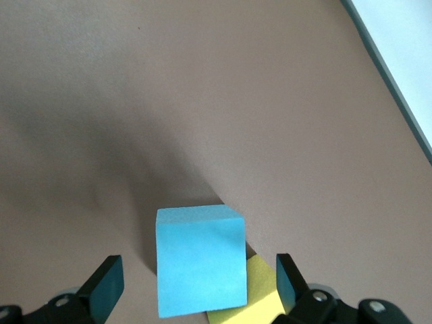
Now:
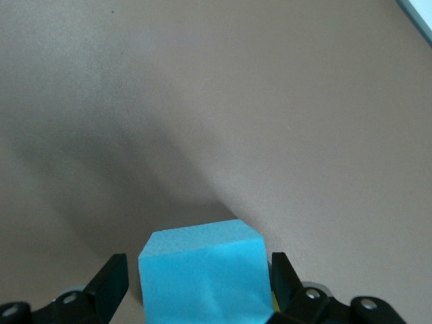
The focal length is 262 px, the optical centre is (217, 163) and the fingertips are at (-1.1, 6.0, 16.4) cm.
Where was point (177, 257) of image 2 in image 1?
[183, 226]
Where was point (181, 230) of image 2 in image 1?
[181, 209]
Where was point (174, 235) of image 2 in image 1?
[176, 212]
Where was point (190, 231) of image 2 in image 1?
[188, 210]
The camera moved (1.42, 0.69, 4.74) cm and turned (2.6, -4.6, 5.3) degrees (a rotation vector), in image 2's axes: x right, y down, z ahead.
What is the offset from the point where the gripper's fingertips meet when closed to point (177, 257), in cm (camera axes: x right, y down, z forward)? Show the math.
Same point in image 1: (183, 226)
Lens distortion: small
Corrected for the turn = (183, 226) rotated by (-2.6, 4.6, -5.3) degrees = (210, 240)
Disparity in x = 210 - 177 = 33 px
Pixels from centre = 210 - 217 = -7 px
Depth = (focal length * move right - pixels from centre * move ahead) / disparity = (262 * 1.42 - (-7) * 4.74) / 33 = (372.04 - (-33.18)) / 33 = 405.22 / 33 = 12.3 cm
Right of the camera = (x - centre x) * depth / focal length = (177 - 217) * 12.3 / 262 = -1.9 cm
Down from the camera = (y - centre y) * depth / focal length = (257 - 163) * 12.3 / 262 = 4.4 cm
From the fingertips = (right, down, depth) - fingertips = (-1.9, 4.4, 12.3) - (-1.1, 6.0, 16.4) = (-0.8, -1.6, -4.1) cm
Would closing now pinch that exact spot? no
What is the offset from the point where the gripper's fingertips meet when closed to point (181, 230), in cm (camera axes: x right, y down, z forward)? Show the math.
Same point in image 1: (181, 209)
Lens distortion: small
Corrected for the turn = (181, 209) rotated by (-2.6, 4.6, -5.3) degrees = (207, 223)
Disparity in x = 207 - 181 = 26 px
Pixels from centre = 207 - 217 = -10 px
Depth = (focal length * move right - pixels from centre * move ahead) / disparity = (262 * 1.42 - (-10) * 4.74) / 26 = (372.04 - (-47.4)) / 26 = 419.44 / 26 = 16.1 cm
Right of the camera = (x - centre x) * depth / focal length = (181 - 217) * 16.1 / 262 = -2.2 cm
Down from the camera = (y - centre y) * depth / focal length = (230 - 163) * 16.1 / 262 = 4.1 cm
From the fingertips = (right, down, depth) - fingertips = (-2.2, 4.1, 16.1) - (-1.1, 6.0, 16.4) = (-1.1, -1.9, -0.3) cm
Would closing now pinch that exact spot? no
